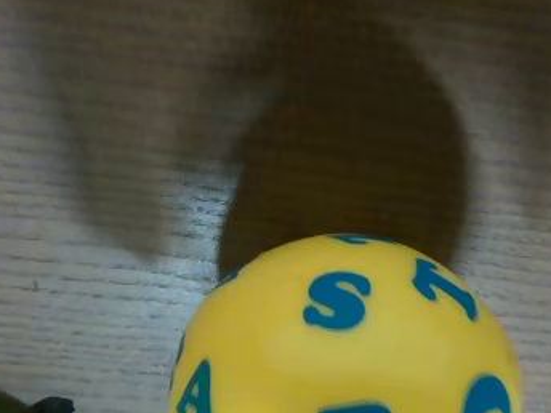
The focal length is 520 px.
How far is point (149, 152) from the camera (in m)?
0.11
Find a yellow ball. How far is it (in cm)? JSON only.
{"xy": [343, 400], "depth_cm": 7.2}
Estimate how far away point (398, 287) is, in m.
0.08
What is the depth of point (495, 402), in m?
0.08
